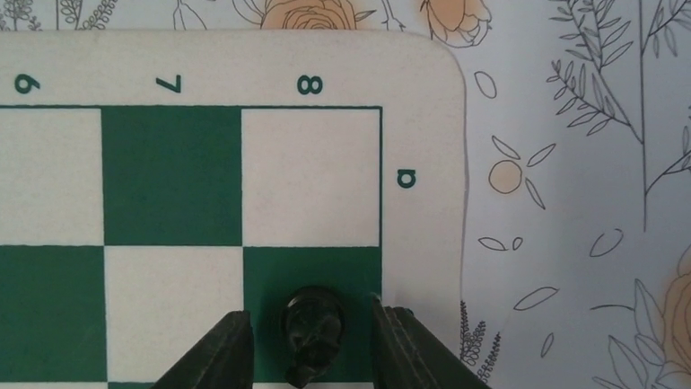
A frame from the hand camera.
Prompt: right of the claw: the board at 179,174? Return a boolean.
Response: false

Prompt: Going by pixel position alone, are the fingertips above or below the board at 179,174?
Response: below

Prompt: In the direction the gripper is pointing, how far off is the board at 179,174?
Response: 2.2 cm

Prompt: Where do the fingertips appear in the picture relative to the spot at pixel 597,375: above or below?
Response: above

